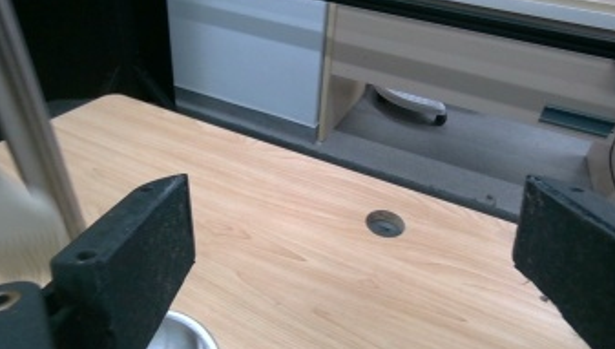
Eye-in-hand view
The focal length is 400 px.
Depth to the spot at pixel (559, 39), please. 91.6 cm
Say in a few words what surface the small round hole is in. The wood-grain tabletop.
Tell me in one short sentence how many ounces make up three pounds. Three pounds is 48 ounces.
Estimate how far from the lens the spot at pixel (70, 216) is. 20.6 cm
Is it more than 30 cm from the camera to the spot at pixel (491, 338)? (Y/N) Y
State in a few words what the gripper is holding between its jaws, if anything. Nothing, it's empty.
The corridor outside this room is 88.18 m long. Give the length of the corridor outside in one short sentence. The corridor outside is 88.18 m long.
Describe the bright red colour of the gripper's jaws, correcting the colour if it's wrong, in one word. Black.
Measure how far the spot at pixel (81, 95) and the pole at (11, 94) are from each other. 172.3 cm
